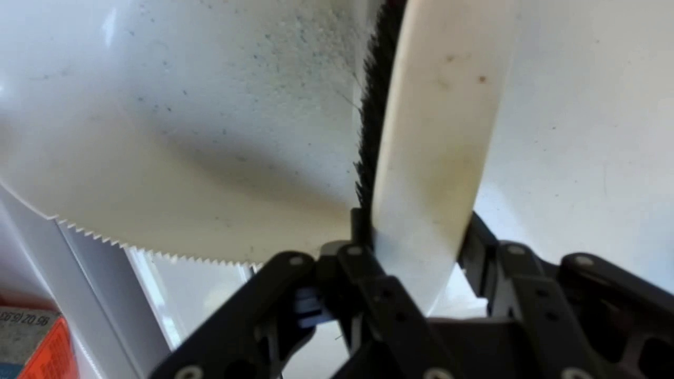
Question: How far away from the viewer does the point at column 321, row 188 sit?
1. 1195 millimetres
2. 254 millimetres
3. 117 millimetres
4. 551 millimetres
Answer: 2. 254 millimetres

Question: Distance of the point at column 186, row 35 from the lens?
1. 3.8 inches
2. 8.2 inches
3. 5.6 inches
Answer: 2. 8.2 inches

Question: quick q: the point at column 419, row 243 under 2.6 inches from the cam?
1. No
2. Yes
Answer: 1. No

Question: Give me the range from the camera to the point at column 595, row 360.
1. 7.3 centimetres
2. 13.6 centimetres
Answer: 1. 7.3 centimetres

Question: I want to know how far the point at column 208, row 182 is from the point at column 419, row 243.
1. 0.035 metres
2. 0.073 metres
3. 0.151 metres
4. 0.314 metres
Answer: 3. 0.151 metres

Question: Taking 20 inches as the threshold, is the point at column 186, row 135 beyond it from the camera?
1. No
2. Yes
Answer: 1. No

